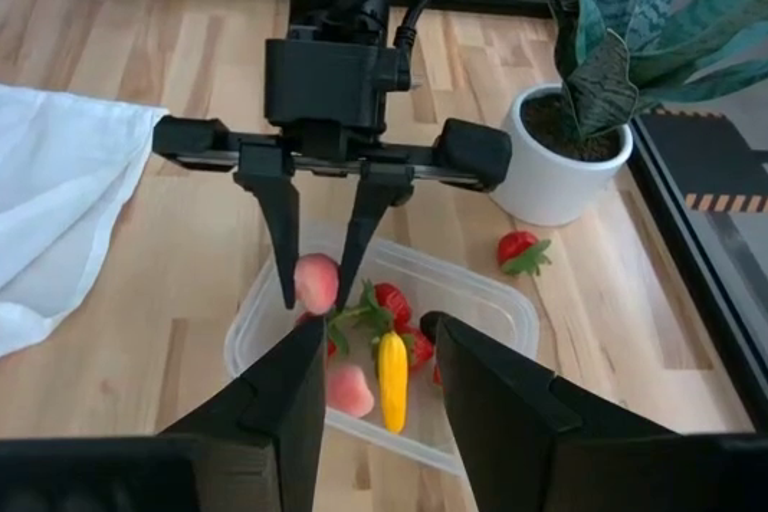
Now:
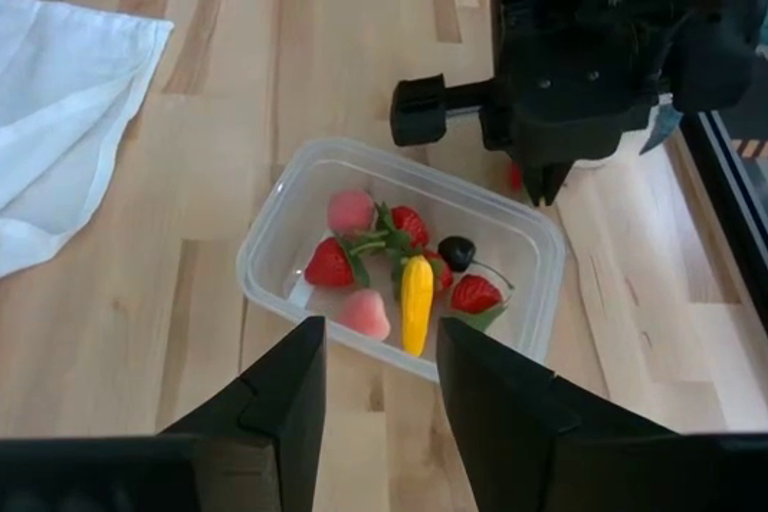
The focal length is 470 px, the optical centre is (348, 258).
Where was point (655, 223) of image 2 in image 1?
[626, 292]
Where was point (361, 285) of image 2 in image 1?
[342, 358]
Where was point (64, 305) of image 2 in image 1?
[53, 388]
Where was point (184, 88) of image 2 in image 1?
[177, 171]
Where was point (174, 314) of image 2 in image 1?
[163, 394]
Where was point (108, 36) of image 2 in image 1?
[107, 123]
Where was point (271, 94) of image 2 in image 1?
hidden
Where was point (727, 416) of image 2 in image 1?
hidden
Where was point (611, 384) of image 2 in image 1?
hidden
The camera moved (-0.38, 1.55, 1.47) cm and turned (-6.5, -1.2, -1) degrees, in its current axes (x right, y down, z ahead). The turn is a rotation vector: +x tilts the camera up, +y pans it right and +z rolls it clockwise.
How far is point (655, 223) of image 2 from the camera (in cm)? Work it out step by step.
Match in image 1: (626, 292)
Lens distortion: small
Without the rotation = (626, 292) rotated by (6.5, 1.2, 1) degrees = (639, 244)
Shift in y = 244 − 223 = 21 px
Pixels from centre = 244 − 258 = -14 px
Depth = (focal length × move down − pixels from centre × move ahead) ÷ shift = (470 × 1.55 − (-14) × 1.47) ÷ 21 = (728.5 − (-20.58)) ÷ 21 = 749.08 ÷ 21 = 35.7 cm
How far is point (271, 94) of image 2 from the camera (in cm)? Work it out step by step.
Match in image 1: hidden, so can't triangulate
Depth by eye ≈ 37.8 cm
